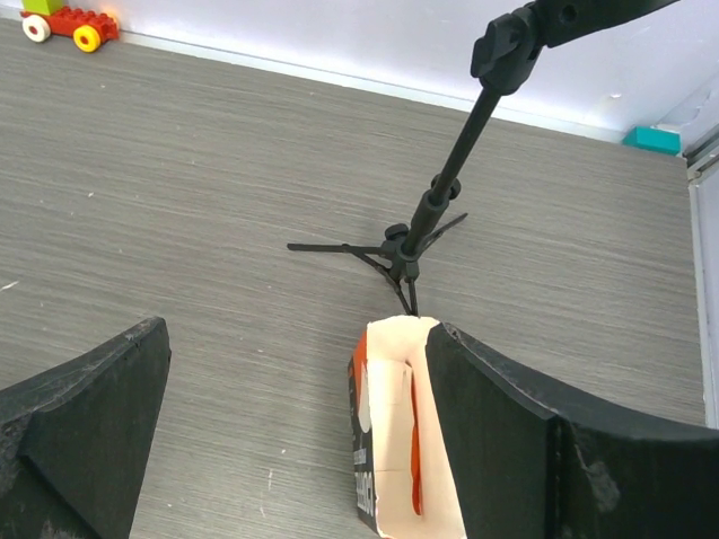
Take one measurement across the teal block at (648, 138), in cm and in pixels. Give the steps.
Physical size: about 6.0 cm
Endpoints: (628, 134), (681, 145)
Size in the image = sqrt((681 - 628)^2 + (145 - 134)^2) = 54 px
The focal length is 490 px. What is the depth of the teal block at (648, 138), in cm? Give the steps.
Depth = focal length * physical size / size in the image = 490 * 6.0 / 54 = 54.4 cm
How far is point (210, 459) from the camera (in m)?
0.419
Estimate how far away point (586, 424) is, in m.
0.072
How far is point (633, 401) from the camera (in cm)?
45.1
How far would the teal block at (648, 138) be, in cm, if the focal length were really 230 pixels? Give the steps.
Depth = focal length * physical size / size in the image = 230 * 6.0 / 54 = 25.6 cm
